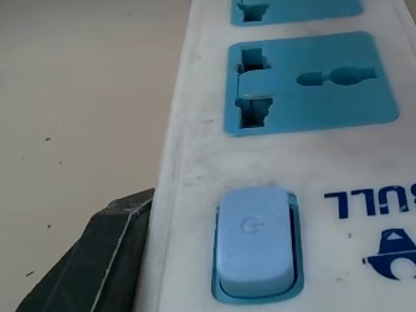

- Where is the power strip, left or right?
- Right.
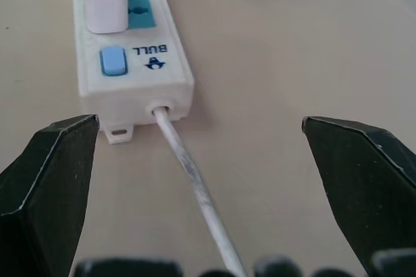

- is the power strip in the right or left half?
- Left.
